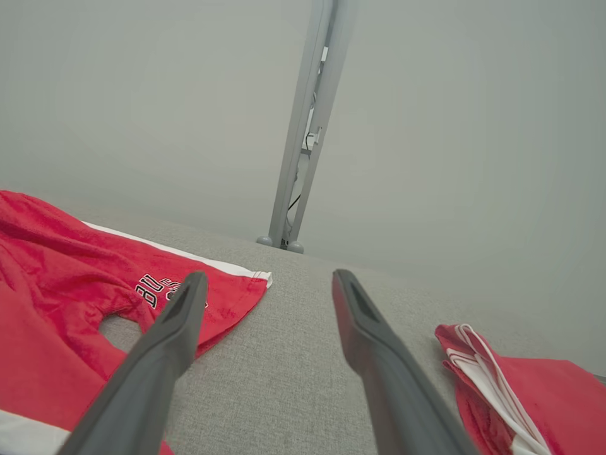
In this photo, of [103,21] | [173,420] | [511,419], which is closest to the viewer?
[173,420]

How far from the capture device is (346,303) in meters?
0.087

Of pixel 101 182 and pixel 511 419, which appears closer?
pixel 511 419

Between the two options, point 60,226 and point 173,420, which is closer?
point 173,420

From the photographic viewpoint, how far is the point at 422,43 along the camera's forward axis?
0.586 meters

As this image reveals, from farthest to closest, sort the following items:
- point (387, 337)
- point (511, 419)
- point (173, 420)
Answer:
point (511, 419) → point (173, 420) → point (387, 337)

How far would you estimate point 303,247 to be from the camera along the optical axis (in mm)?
763

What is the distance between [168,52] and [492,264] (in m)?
0.815

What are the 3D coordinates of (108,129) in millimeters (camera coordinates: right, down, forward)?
(-424, -216, 650)

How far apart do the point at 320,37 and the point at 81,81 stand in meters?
0.489

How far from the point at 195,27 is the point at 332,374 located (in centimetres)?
63.2

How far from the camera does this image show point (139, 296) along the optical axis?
9.35 inches

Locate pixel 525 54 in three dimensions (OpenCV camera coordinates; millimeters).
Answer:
(376, -294, 583)

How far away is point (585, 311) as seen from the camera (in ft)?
2.537

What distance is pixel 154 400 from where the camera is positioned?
0.061 meters

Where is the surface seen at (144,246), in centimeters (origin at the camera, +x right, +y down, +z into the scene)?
(-16.5, 1.9, 30.7)

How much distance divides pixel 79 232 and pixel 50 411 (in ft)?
0.623

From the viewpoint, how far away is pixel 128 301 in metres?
0.237

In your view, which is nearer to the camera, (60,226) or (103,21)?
(60,226)

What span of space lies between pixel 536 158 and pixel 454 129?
0.550 ft

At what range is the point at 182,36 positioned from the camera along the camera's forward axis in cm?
58.7

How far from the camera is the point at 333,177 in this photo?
0.689 m

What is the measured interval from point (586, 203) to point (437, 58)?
0.422m
